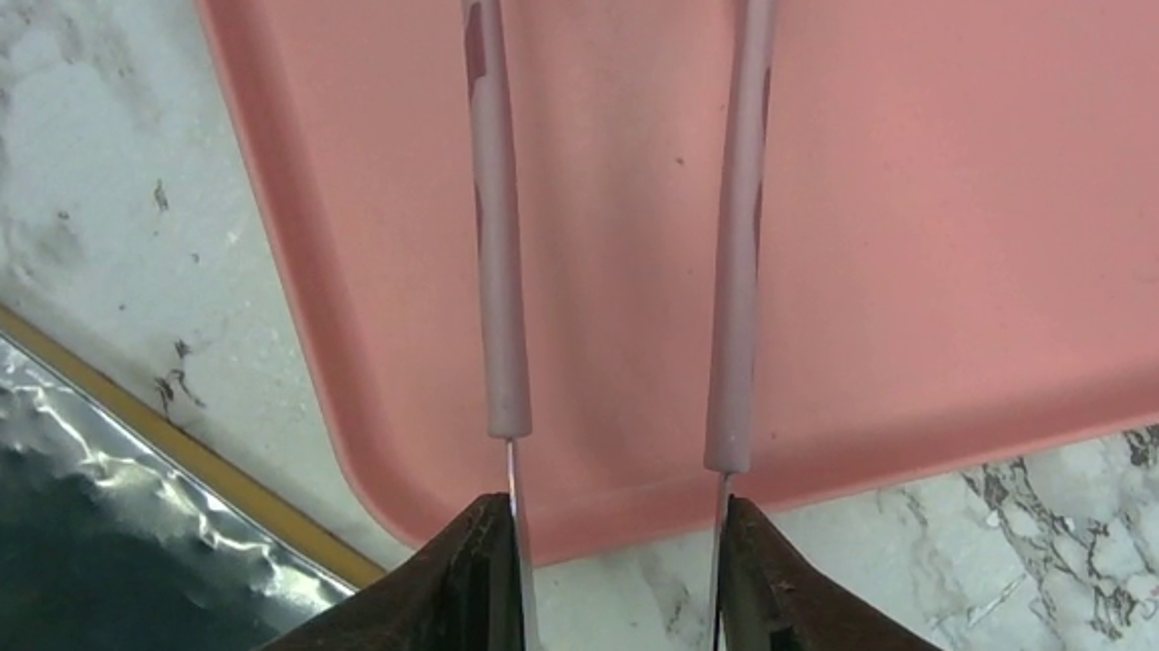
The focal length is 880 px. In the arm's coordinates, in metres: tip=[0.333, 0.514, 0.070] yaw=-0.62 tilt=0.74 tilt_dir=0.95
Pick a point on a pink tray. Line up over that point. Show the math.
Pink tray: pixel (1077, 248)
Where the gripper would land: (629, 458)
Gap right in the image ≈ 0.096 m
Gap up in the image ≈ 0.045 m
Image right, in the arm's axes = (cos(yaw), sin(yaw)) = (cos(-0.62), sin(-0.62)) = (0.814, -0.581)
Image up, in the arm's axes = (-sin(yaw), cos(yaw)) = (0.581, 0.814)
Move = gap right × image right + gap up × image up = 0.096 × (0.814, -0.581) + 0.045 × (0.581, 0.814) = (0.104, -0.019) m
Goal = tip + move = (0.333, 0.514) + (0.104, -0.019) = (0.437, 0.495) m
Distance to move = √(0.104² + (-0.019)²) = 0.106 m
Lined up to begin with (within 0.02 m)? 0.106 ≥ 0.02, so no
